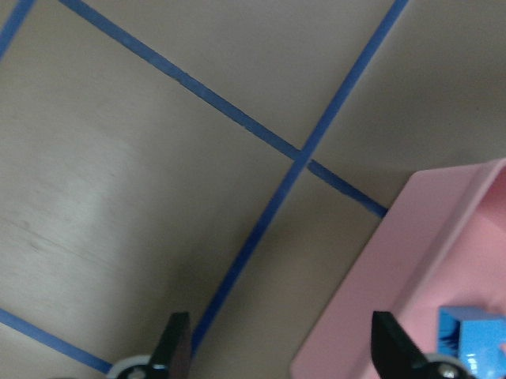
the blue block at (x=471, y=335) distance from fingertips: 213mm
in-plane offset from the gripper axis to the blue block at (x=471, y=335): right: 158mm, down: 72mm
